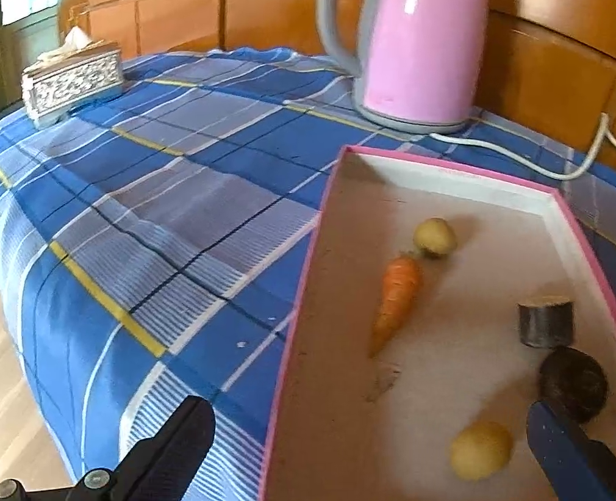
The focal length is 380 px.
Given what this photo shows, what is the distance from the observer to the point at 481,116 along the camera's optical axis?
0.455 metres

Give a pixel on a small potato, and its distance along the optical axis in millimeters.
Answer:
[436, 236], 226 millimeters

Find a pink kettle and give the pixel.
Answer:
(415, 27)

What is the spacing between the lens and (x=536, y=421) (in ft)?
0.289

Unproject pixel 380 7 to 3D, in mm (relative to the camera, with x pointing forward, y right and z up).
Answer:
(331, 64, 259)

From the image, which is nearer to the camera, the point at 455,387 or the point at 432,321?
the point at 455,387

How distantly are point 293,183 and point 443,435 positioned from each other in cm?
22.5

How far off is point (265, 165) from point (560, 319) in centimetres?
26.8

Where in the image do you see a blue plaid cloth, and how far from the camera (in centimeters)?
(158,229), 25.9 centimeters

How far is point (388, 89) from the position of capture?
1.236ft

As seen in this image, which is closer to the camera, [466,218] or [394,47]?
[466,218]

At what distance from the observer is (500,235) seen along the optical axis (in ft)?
0.849

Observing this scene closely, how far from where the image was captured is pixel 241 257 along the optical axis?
0.238 m

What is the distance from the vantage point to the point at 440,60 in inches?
13.50

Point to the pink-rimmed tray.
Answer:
(311, 290)

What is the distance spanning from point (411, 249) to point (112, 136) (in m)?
0.385

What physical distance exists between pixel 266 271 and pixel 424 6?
305 millimetres

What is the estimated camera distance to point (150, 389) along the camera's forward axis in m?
0.171

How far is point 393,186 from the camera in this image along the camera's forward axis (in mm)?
299

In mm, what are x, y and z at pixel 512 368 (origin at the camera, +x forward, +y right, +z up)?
(172, 108, -63)

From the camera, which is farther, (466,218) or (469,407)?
(466,218)
